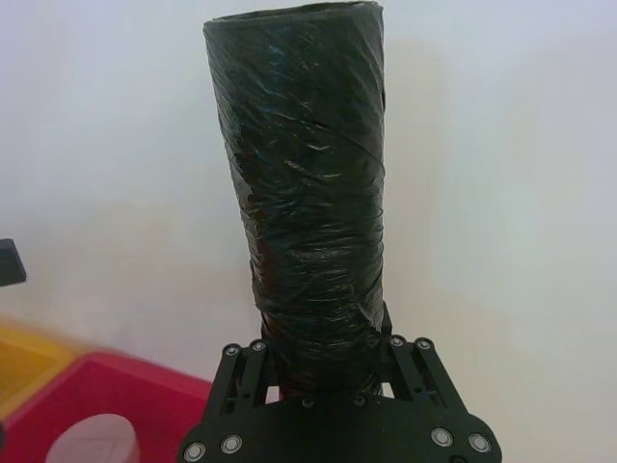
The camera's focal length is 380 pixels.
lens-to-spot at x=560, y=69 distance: 15.2 centimeters
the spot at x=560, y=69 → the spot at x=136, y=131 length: 22.5 centimeters
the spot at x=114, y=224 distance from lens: 27.7 centimeters
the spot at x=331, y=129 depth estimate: 8.7 centimeters
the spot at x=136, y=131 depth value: 23.4 centimeters
